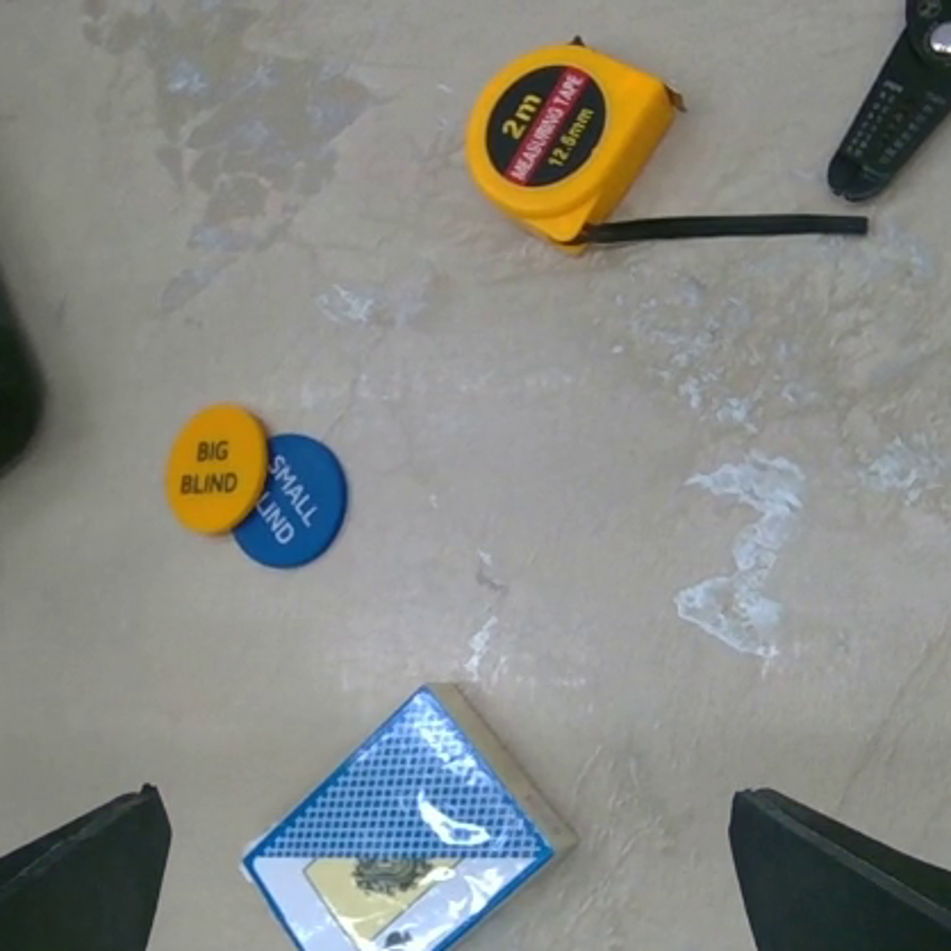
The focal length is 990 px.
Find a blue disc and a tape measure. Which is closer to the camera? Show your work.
Blue disc: at (287, 528), depth ≈ 35.5 cm
Tape measure: at (569, 119), depth ≈ 30.8 cm
Compare the depths: 30.8 < 35.5
Closer to the camera: tape measure
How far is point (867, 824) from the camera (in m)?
0.27
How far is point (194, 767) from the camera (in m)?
0.36
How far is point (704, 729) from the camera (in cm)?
29.4
